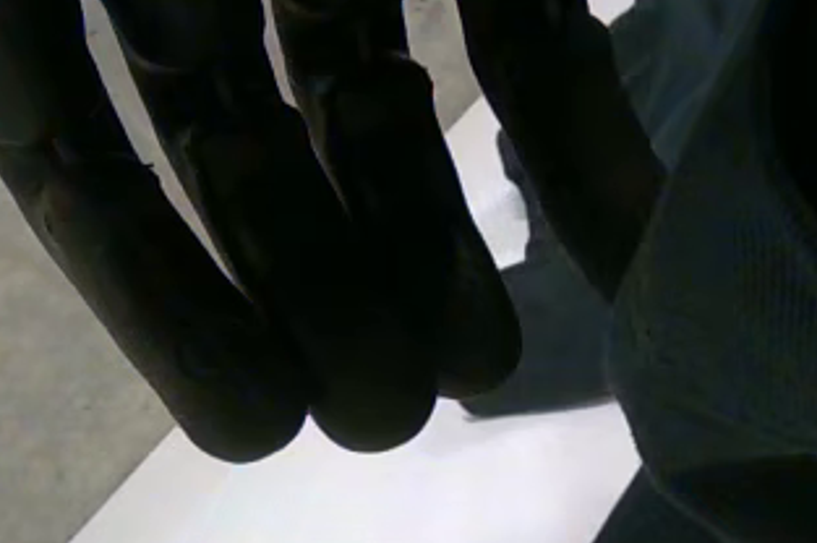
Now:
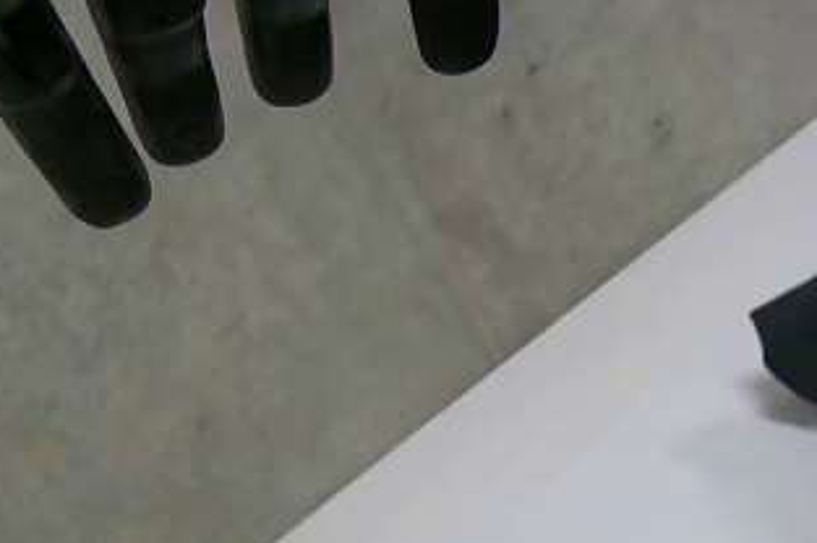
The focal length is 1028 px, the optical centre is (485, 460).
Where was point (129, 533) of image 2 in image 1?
out of view
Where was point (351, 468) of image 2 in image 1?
[152, 434]
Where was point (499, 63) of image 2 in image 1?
out of view
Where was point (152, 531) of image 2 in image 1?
out of view
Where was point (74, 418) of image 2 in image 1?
out of view
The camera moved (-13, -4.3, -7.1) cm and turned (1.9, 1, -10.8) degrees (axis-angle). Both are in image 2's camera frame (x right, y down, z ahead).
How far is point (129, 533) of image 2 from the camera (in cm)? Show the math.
In image 1: out of view, so can't triangulate
Depth ≈ 68.7 cm
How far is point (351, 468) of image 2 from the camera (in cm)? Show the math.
In image 1: (152, 434)
Lens distortion: small
Without the rotation = (152, 434) rotated by (-1.9, -1, 10.8) degrees = (140, 404)
Parallax in x = 140 − 351 = -211 px
Pixels from centre = 140 − 485 = -345 px
Depth = (focal length × move right − pixels from centre × move ahead) / parallax = (1028 × (-13) − (-345) × (-7.1)) / (-211) = (-13364 − 2449.5) / (-211) = -15813.5 / (-211) = 74.9 cm
